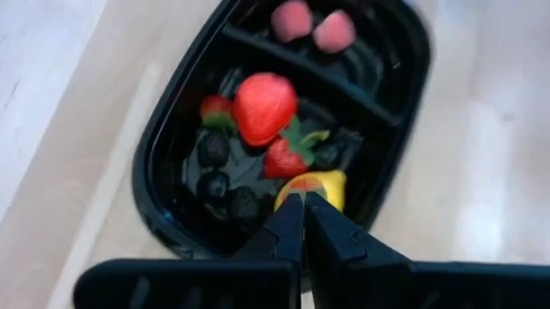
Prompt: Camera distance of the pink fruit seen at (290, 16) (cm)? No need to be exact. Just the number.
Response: 22

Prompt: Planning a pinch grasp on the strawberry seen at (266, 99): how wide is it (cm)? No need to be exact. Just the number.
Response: 5

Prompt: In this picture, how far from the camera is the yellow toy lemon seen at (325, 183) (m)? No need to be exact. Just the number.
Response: 0.18

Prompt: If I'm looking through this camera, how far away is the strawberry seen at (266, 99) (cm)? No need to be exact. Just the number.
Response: 19

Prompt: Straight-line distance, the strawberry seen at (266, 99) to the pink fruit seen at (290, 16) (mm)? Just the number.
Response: 86

